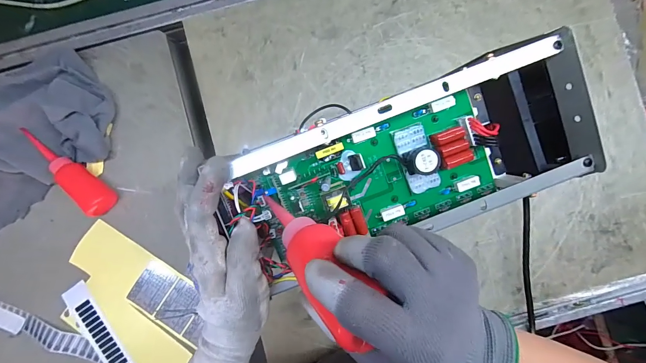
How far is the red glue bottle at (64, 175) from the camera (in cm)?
50.2
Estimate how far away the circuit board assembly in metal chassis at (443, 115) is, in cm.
29.1
